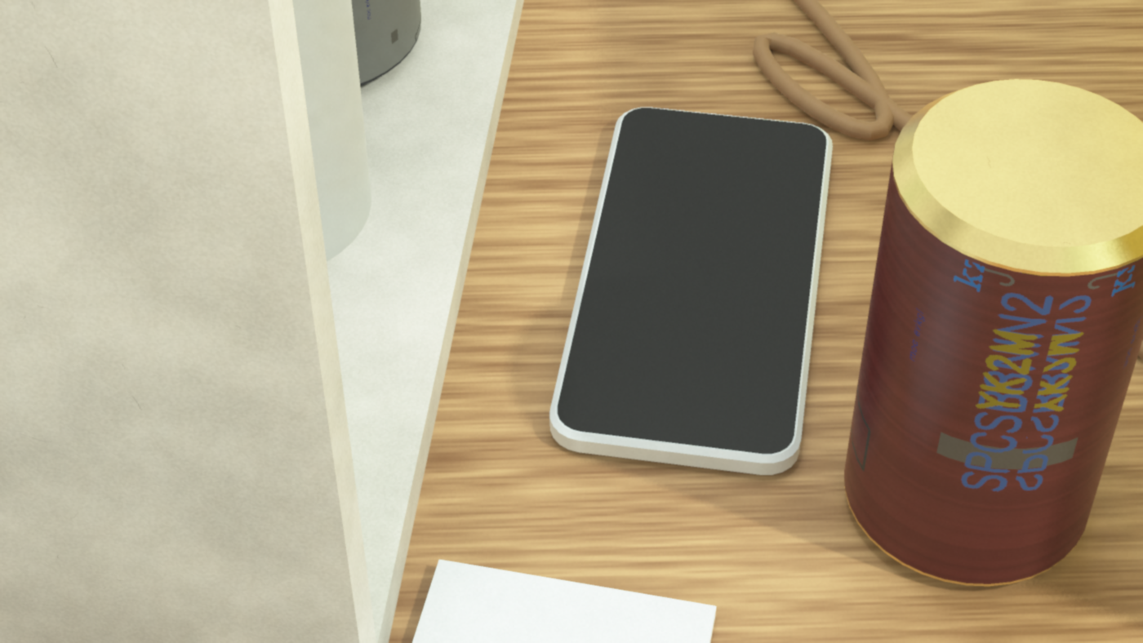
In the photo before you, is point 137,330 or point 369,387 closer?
point 137,330

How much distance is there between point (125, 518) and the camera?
424 mm

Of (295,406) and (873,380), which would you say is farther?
(873,380)

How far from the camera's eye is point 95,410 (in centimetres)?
39.8

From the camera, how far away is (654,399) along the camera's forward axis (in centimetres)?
54.1

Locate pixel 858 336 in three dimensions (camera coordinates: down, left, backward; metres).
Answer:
(0.004, -0.085, -0.569)

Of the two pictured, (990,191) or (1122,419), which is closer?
(990,191)

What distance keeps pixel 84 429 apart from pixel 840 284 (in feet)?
0.853

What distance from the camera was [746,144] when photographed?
0.617 metres

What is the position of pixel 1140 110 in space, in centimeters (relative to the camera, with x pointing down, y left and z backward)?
(-7.0, -19.0, -64.1)

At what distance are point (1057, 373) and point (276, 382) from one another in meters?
0.180

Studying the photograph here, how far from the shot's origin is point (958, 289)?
0.432 m

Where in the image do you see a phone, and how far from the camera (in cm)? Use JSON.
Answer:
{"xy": [697, 294], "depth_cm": 57.0}

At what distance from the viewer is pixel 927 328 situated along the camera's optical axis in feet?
1.465

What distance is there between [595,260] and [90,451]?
0.684 feet

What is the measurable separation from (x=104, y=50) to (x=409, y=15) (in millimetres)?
303

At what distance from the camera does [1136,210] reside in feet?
1.401

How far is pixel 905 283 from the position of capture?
1.465 feet
